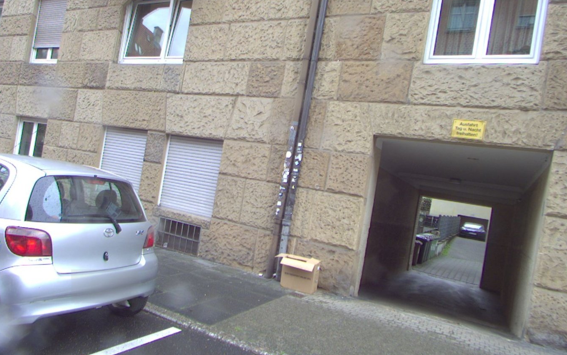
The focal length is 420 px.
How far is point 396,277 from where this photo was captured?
40.2 ft

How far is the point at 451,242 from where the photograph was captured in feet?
89.7

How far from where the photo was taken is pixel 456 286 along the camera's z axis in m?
13.2

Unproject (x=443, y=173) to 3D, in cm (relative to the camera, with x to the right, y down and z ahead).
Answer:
(367, -9, 1001)

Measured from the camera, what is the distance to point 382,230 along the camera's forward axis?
410 inches

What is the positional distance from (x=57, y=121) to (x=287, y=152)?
6.31m

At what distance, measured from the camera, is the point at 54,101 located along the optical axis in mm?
9770

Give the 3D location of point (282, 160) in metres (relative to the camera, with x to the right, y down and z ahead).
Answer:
(-0.03, -0.28, 6.95)

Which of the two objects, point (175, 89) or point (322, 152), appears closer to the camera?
point (322, 152)

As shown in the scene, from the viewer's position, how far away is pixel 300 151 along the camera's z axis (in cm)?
674

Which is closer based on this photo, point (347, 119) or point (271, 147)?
point (347, 119)

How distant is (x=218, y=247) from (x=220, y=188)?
1015 mm

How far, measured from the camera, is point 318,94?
680cm

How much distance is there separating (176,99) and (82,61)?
10.6ft

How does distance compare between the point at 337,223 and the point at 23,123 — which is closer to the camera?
the point at 337,223

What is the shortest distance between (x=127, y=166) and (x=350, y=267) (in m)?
5.13

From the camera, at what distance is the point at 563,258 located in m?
5.25

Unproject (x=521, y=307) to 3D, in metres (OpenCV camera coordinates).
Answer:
(3.53, 1.87, 6.53)

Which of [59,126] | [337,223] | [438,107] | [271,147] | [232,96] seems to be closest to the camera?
[438,107]

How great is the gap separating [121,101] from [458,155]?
665 centimetres

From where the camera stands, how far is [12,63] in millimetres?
10628

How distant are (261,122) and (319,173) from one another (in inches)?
54.0

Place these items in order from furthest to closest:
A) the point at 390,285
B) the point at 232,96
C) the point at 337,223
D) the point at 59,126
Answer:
the point at 390,285 → the point at 59,126 → the point at 232,96 → the point at 337,223
